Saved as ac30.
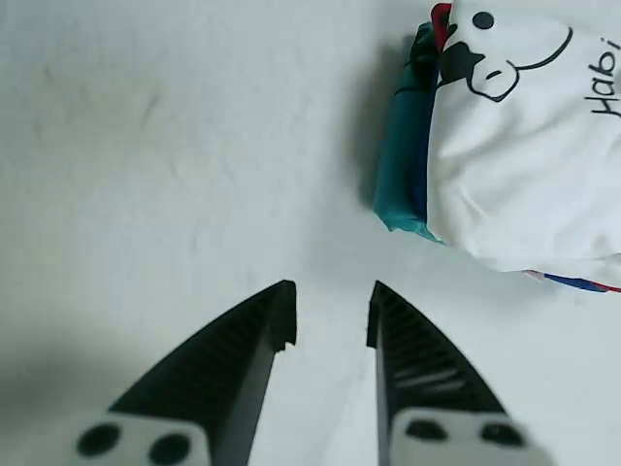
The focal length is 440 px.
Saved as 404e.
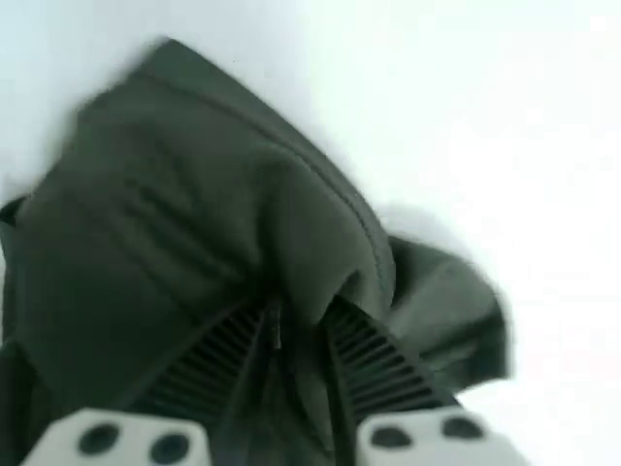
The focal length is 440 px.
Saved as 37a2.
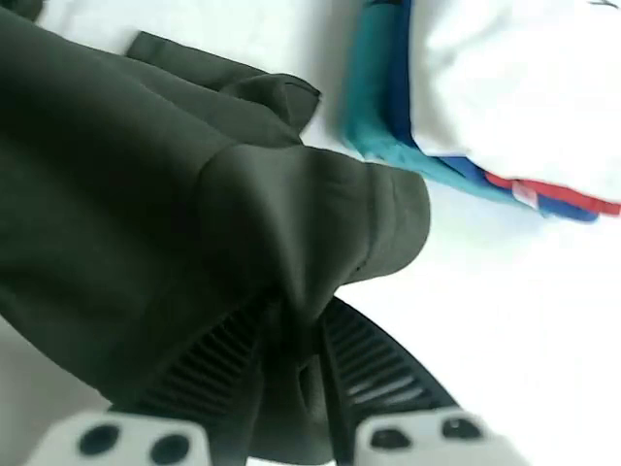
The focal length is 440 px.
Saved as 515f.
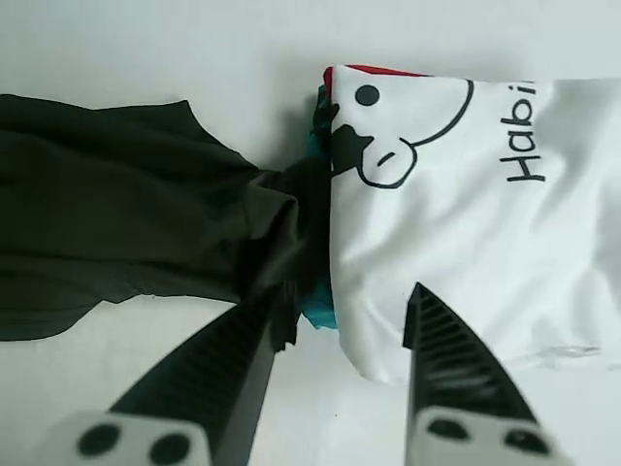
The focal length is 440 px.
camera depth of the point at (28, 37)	25.0 centimeters
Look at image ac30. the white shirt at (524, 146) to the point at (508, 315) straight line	13.7 centimeters
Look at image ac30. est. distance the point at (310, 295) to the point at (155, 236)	10.4 centimeters
